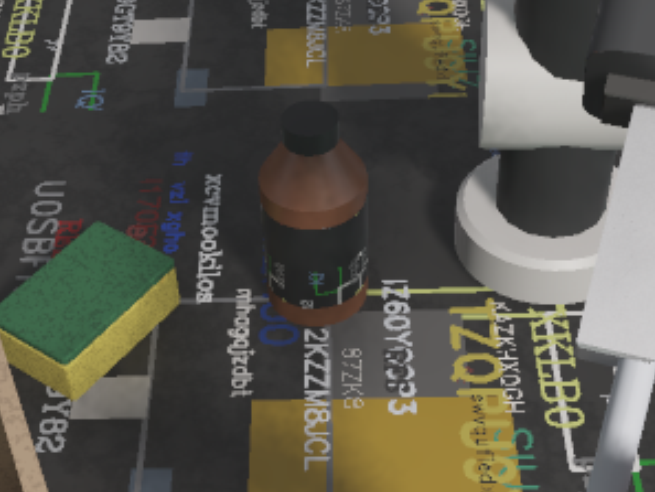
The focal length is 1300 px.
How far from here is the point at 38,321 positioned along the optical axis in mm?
701

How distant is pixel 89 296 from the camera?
28.10 inches

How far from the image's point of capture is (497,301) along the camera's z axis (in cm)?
75.4

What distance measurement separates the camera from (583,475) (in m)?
0.66

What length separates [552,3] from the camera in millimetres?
626
